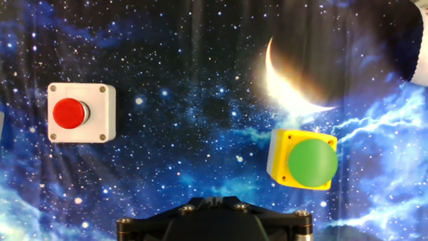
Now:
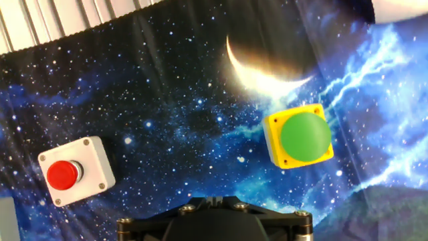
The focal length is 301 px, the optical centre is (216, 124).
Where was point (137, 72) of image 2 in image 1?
[172, 38]
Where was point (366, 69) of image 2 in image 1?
[385, 119]
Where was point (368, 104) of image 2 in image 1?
[373, 151]
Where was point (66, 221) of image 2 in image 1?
[50, 156]
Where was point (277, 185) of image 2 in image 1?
[263, 194]
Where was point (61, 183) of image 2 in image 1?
[66, 121]
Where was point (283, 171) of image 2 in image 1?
[274, 183]
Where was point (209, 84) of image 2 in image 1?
[237, 77]
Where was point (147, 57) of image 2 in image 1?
[187, 28]
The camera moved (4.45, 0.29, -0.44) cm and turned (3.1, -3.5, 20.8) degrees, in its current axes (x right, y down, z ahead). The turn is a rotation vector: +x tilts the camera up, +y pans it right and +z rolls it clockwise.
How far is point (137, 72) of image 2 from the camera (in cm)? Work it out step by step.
In image 1: (172, 38)
Lens distortion: small
Without the rotation = (172, 38) rotated by (-3.1, 3.5, -20.8) degrees = (167, 73)
Shift in x = 167 - 137 = 30 px
Pixels from centre = 167 - 216 = -49 px
Depth = (focal length · move right - pixels from centre · move ahead) / shift = (301 · 4.45 - (-49) · (-0.44)) / 30 = (1339.45 - 21.56) / 30 = 1317.89 / 30 = 43.9 cm
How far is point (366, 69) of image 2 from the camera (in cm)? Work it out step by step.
In image 1: (385, 119)
Lens distortion: small
Without the rotation = (385, 119) rotated by (-3.1, 3.5, -20.8) degrees = (398, 70)
Shift in x = 398 - 366 = 32 px
Pixels from centre = 398 - 216 = 182 px
Depth = (focal length · move right - pixels from centre · move ahead) / shift = (301 · 4.45 - 182 · (-0.44)) / 32 = (1339.45 - (-80.08)) / 32 = 1419.53 / 32 = 44.4 cm
